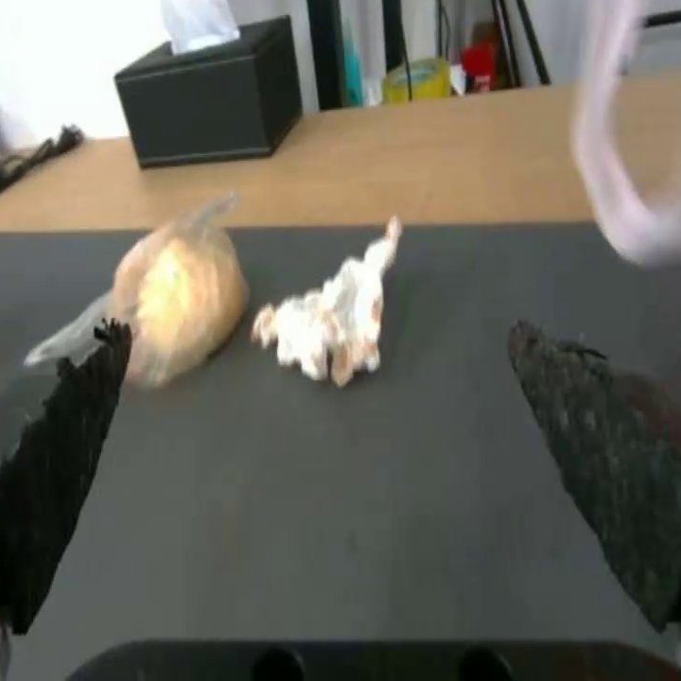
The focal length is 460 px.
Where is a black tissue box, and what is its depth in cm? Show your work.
Pixel: (224, 102)
Edge pixels: (126, 117), (298, 81)
Size in pixels = sqrt((298 - 126)^2 + (117 - 81)^2) = 176 px
True size ≈ 22.9 cm
Depth = focal length * true size / size in pixels = 460 * 22.9 / 176 = 59.9 cm
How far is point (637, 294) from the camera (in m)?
0.281
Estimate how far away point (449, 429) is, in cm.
24.4
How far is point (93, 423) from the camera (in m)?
0.102
